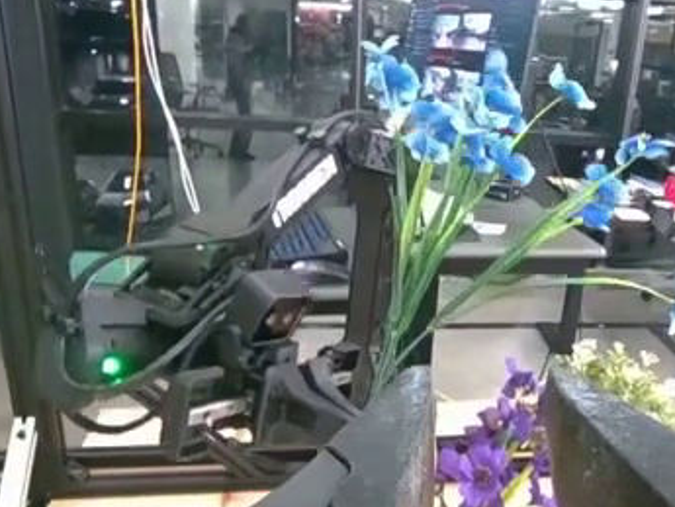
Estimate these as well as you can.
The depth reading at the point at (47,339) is 0.47 m.
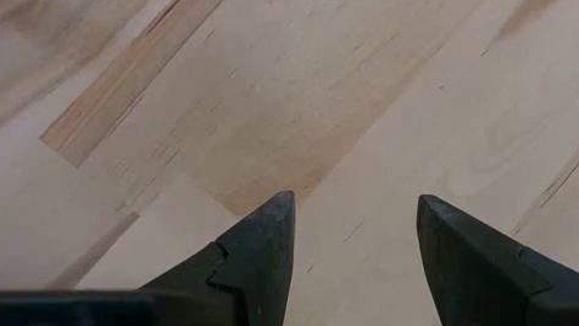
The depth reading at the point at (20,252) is 0.15 m.
